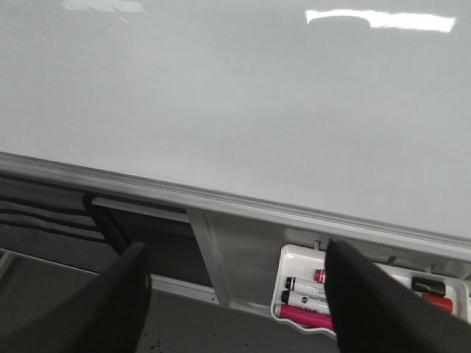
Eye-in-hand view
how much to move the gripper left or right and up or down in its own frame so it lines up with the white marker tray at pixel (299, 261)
Shift 7.4 centimeters to the right and 17.5 centimeters down.
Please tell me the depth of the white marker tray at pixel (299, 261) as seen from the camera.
It's roughly 41.6 centimeters from the lens.
